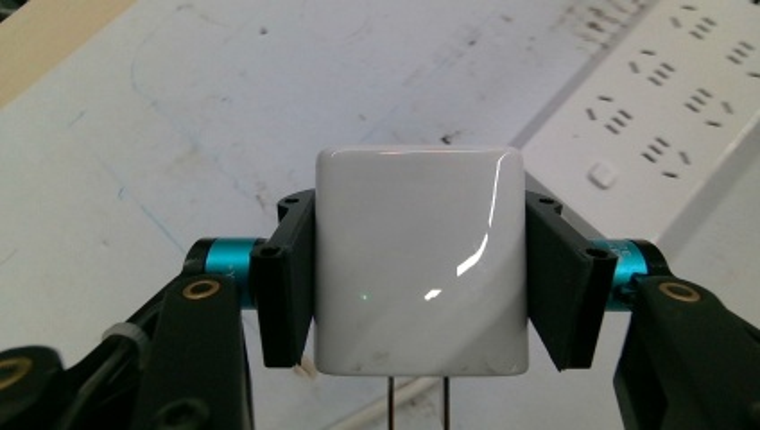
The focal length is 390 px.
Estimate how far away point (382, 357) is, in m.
0.09
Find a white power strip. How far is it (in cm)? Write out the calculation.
Location: (667, 115)
Edge pixels: (605, 63), (730, 156)
Size in the image = √((730 − 605)² + (156 − 63)²) = 156 px
Physical size ≈ 8.6 cm
Depth = focal length × physical size ÷ size in the image = 390 × 8.6 ÷ 156 = 21.5 cm
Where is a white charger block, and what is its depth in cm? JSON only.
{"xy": [418, 260], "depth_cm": 8.9}
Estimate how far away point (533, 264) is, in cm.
9.0
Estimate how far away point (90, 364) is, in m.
0.06
